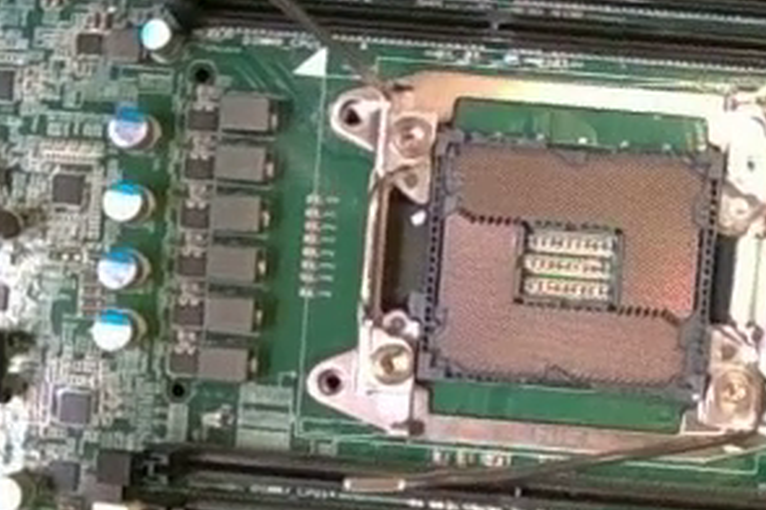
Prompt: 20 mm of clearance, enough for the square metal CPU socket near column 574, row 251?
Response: no

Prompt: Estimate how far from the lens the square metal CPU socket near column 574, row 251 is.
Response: I'd estimate 213 mm.

